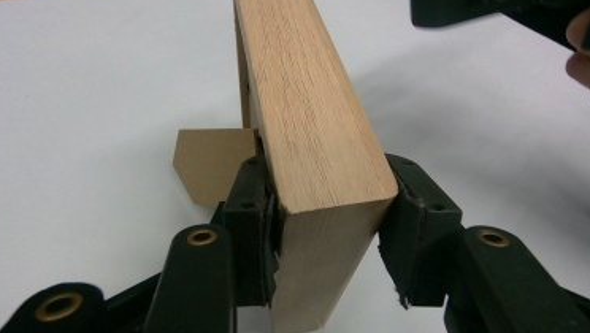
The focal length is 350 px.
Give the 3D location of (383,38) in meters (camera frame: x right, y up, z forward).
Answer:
(0.091, 0.132, 0.356)

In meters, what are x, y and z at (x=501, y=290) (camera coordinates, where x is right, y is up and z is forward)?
(0.031, -0.019, 0.051)

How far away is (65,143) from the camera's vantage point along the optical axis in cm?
21.8

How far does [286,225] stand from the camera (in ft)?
0.23

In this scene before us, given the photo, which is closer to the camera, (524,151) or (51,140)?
(51,140)

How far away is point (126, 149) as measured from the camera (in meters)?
0.22

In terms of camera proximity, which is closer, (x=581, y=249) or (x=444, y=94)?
(x=581, y=249)

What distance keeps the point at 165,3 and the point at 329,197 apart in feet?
1.11

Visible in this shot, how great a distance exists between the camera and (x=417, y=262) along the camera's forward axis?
6.7cm

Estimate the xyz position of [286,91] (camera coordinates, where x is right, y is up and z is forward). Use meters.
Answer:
(-0.002, 0.019, 0.087)

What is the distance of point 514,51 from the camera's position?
1.259 ft

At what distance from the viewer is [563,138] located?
0.983ft

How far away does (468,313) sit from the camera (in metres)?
0.06

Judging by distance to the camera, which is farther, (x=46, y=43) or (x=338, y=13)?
(x=338, y=13)

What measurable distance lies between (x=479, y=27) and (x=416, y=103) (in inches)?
7.59

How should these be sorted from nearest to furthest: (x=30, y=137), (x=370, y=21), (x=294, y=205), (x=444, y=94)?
(x=294, y=205)
(x=30, y=137)
(x=444, y=94)
(x=370, y=21)

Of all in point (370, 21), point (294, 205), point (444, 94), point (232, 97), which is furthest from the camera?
point (370, 21)

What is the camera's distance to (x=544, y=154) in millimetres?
283

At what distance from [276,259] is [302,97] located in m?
0.04

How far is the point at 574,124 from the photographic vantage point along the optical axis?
31.5cm

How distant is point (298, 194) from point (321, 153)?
1.2 cm

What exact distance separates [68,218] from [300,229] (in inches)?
6.79
